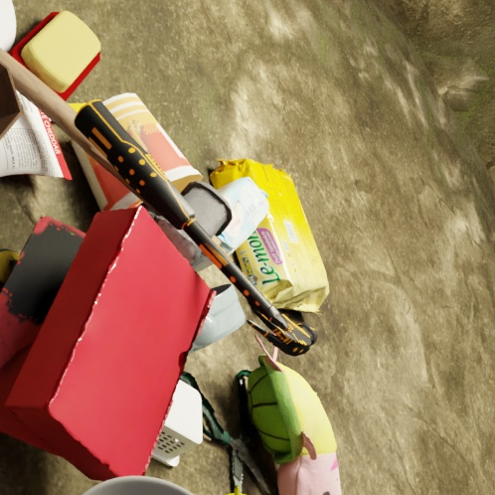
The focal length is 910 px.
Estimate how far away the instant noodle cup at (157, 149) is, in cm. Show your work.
Edges: (134, 93), (177, 187)
Actual span parallel to the image plane ≈ 12.0 cm
Span in pixels = sqrt((177 - 134)^2 + (187 - 93)^2) = 103 px
Distance from the camera = focal length * actual span / span in pixels = 910 * 12.0 / 103 = 106.0 cm
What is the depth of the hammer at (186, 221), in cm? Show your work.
Edges: (79, 108), (306, 352)
Actual span parallel to the image plane ≈ 30.8 cm
Span in pixels = sqrt((306 - 79)^2 + (352 - 108)^2) = 333 px
Distance from the camera = focal length * actual span / span in pixels = 910 * 30.8 / 333 = 84.2 cm
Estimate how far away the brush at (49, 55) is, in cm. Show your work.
Edges: (33, 26), (89, 72)
Actual span parallel to the image plane ≈ 8.6 cm
Span in pixels = sqrt((89 - 33)^2 + (72 - 26)^2) = 72 px
Distance from the camera = focal length * actual span / span in pixels = 910 * 8.6 / 72 = 108.7 cm
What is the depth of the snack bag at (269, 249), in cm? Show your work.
Edges: (242, 158), (298, 311)
Actual span parallel to the image plane ≈ 23.6 cm
Span in pixels = sqrt((298 - 242)^2 + (311 - 158)^2) = 163 px
Distance from the camera = focal length * actual span / span in pixels = 910 * 23.6 / 163 = 131.8 cm
